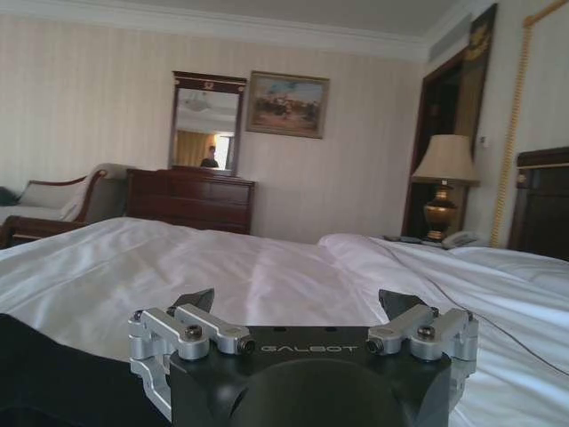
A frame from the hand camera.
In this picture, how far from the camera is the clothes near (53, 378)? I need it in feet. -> Looks like 1.1 feet.
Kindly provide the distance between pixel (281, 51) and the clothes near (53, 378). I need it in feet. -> Around 12.2 feet.
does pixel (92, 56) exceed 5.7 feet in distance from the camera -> Yes
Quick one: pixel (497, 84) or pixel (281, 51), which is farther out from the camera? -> Pixel (281, 51) is the more distant one.
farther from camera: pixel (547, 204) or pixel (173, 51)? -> Pixel (173, 51) is more distant.
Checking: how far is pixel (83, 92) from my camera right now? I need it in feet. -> It's roughly 11.6 feet from the lens.
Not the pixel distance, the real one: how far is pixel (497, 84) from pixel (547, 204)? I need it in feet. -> 3.3 feet or so.
